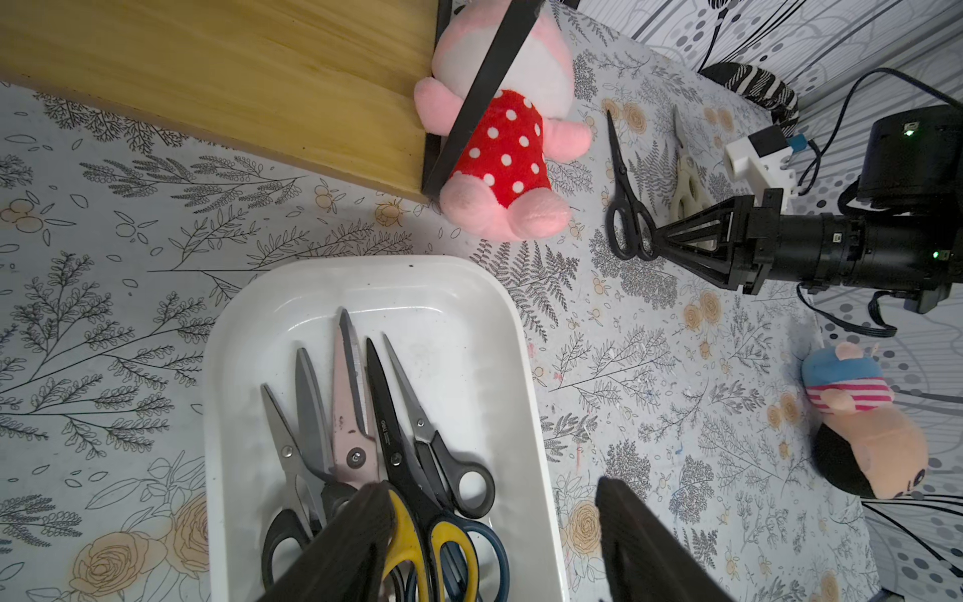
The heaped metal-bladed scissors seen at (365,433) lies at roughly 22.1 cm from the camera.
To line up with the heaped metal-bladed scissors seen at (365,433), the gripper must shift left.
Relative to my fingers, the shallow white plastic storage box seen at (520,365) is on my right.
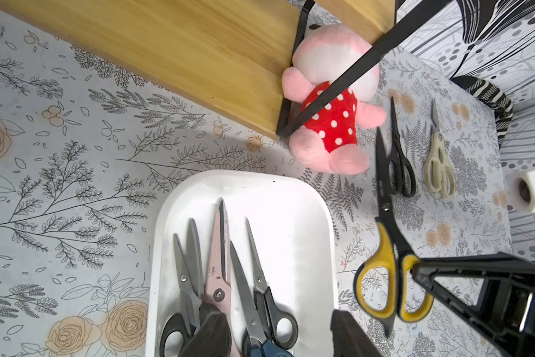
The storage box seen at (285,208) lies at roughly 28.1 cm from the camera.
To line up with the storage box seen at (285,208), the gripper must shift right.
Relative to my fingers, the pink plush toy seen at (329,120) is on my right.
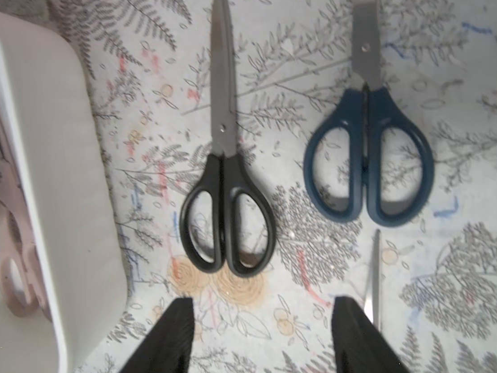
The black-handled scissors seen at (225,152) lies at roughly 19.2 cm from the camera.
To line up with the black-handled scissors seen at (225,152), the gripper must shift left.
